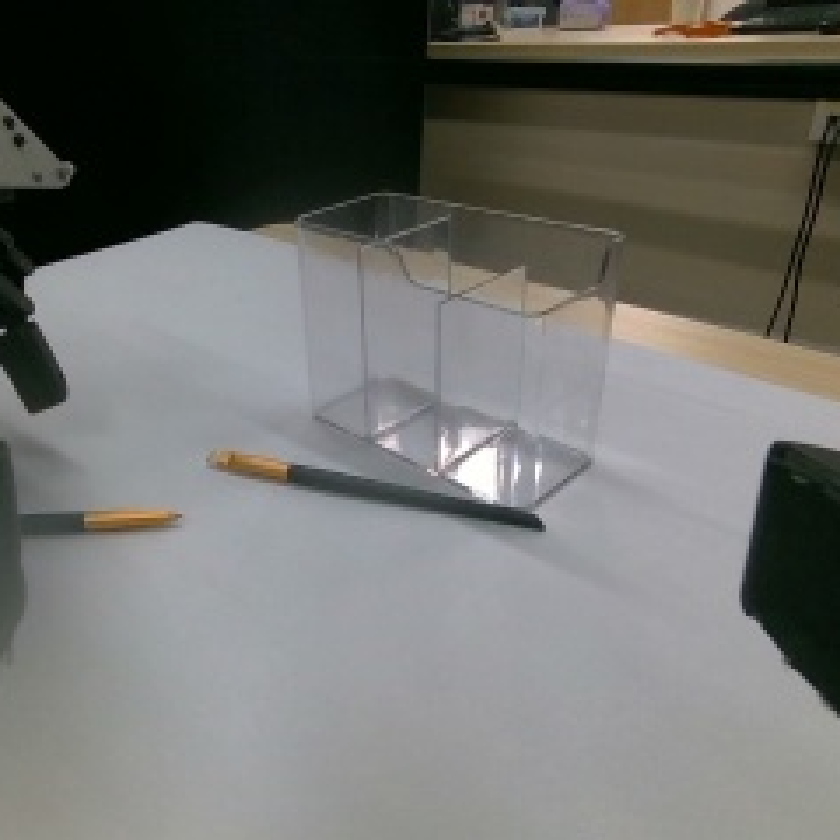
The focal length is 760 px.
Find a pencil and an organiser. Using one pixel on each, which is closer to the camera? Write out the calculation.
Pencil: pixel (246, 463), depth ≈ 33.9 cm
Organiser: pixel (456, 295), depth ≈ 28.0 cm
Depths: 28.0 < 33.9
Answer: organiser
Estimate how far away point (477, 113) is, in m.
1.673
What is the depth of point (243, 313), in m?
0.516
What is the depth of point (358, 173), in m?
1.325
